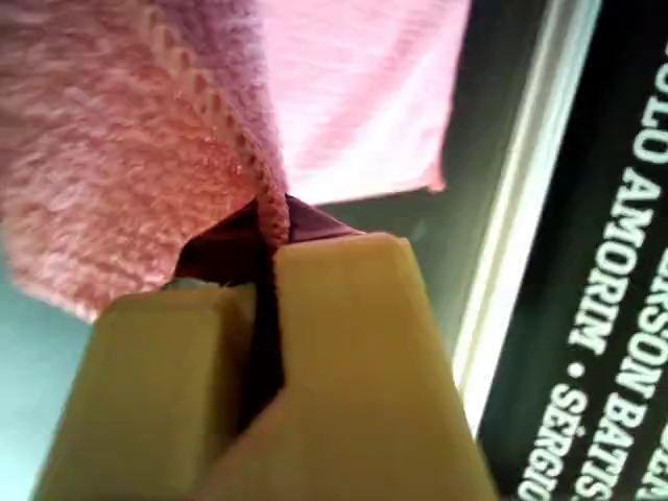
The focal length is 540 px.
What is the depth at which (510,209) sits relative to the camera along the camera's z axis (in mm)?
382

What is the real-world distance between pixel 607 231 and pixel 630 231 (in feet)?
0.054

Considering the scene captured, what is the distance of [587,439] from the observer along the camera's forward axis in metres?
0.468

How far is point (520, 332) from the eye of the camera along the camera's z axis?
487mm

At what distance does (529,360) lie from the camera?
48.8cm

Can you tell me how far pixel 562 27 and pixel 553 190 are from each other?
13.9 cm

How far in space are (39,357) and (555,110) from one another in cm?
33.5

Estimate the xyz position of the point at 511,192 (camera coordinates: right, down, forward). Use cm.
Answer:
(12.1, -5.5, 37.7)

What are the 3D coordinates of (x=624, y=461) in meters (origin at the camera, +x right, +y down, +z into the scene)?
(0.241, 0.161, 0.450)

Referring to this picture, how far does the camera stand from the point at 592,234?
16.98 inches

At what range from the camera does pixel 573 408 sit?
0.470m

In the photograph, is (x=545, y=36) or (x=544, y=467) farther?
(x=544, y=467)

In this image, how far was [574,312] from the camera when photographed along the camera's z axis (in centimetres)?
45.3

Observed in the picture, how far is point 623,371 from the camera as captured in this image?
1.432 ft

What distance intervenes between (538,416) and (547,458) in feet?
0.134

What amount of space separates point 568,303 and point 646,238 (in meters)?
0.082

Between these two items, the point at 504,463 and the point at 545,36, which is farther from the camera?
the point at 504,463

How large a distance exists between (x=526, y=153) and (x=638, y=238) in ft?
0.403

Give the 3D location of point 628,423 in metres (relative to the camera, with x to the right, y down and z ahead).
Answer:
(0.240, 0.126, 0.442)

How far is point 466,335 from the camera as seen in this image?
1.377 ft
